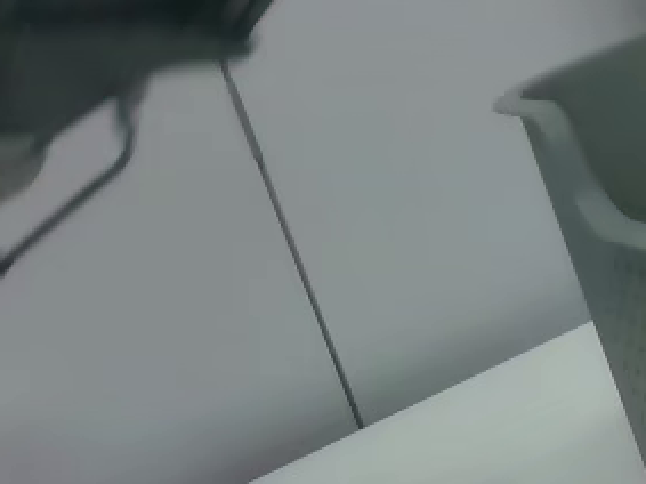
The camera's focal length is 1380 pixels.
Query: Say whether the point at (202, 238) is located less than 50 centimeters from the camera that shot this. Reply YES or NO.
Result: NO
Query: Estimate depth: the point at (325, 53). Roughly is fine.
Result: Roughly 84 centimeters from the viewpoint.
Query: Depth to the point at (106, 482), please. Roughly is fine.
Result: It's about 84 centimeters away.
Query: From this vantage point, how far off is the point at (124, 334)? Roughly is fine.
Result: 83 centimeters, roughly.
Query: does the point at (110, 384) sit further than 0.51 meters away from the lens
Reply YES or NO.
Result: YES
